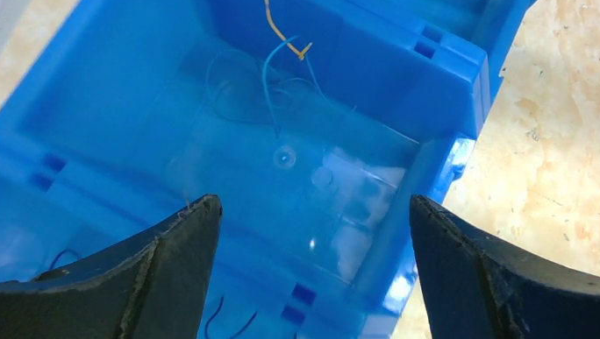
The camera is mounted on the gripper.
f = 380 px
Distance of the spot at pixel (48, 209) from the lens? 22.6 centimetres
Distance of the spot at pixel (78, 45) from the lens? 19.6 centimetres
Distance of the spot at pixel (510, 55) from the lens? 32.3 centimetres
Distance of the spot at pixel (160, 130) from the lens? 29.8 centimetres
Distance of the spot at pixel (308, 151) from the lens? 30.1 centimetres
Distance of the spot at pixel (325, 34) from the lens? 22.4 centimetres
